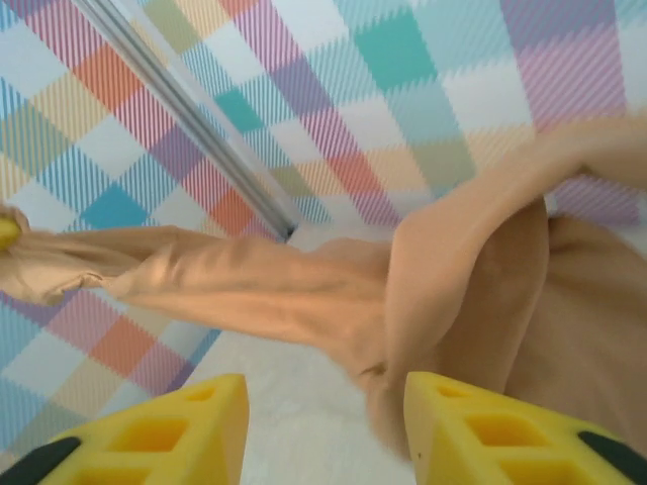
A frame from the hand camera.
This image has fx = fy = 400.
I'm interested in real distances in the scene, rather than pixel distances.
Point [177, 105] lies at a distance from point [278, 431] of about 62.2 centimetres.
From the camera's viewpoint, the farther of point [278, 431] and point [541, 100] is point [278, 431].
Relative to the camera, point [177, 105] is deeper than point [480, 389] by 69.9 centimetres.
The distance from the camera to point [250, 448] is 57.2 centimetres.
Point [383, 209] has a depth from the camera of 73.7 centimetres.
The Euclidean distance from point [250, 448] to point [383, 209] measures 45.2 centimetres.
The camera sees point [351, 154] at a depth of 66.7 centimetres.
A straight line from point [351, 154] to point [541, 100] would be 30.1 centimetres long.
